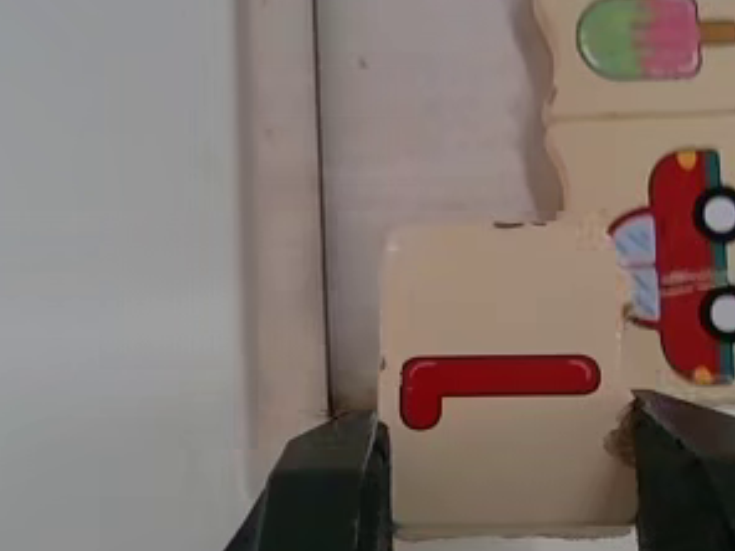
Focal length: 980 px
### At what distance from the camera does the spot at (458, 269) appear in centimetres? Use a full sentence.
The distance from the camera to the spot at (458, 269) comes out to 10.3 cm.

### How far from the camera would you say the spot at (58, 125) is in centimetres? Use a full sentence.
The camera sees the spot at (58, 125) at a depth of 13.0 cm.

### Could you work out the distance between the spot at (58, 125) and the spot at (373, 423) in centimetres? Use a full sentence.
distance from the spot at (58, 125) to the spot at (373, 423) is roughly 6.3 cm

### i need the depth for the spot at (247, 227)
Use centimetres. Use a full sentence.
The spot at (247, 227) is at a depth of 12.5 cm.

